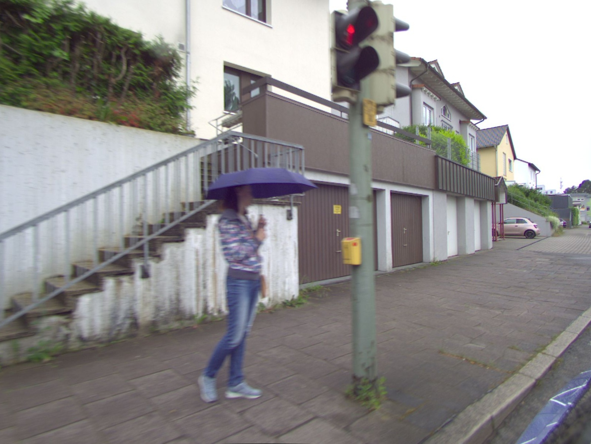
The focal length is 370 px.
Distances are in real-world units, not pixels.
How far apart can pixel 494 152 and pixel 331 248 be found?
38218 mm

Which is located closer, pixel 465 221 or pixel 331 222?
pixel 331 222

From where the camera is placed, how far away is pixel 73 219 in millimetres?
4067

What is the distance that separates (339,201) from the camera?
8.91 meters

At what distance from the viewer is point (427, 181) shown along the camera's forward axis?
469 inches

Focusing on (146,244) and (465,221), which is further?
(465,221)

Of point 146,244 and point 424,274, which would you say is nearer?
point 146,244

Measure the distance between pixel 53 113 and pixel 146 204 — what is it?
1.91m

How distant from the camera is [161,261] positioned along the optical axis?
4.36 metres

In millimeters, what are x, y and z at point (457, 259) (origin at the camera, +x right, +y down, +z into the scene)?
(5629, 1251, 13280)

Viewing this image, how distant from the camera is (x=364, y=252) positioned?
31.9ft

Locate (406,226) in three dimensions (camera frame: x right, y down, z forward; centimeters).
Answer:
(338, 14, 1156)

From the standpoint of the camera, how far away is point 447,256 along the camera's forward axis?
43.0ft

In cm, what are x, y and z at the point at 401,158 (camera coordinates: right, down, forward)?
(300, -172, 1065)

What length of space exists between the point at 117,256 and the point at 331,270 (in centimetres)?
544

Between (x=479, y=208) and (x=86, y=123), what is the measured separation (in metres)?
17.7

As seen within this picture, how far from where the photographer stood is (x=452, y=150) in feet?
50.0

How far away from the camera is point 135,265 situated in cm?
413

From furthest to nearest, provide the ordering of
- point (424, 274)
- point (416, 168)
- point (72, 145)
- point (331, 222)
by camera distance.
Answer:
point (416, 168)
point (424, 274)
point (331, 222)
point (72, 145)

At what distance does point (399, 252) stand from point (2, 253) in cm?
976

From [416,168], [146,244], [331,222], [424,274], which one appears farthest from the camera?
[416,168]

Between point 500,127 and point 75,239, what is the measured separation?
48.0m

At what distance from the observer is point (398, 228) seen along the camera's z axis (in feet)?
36.4
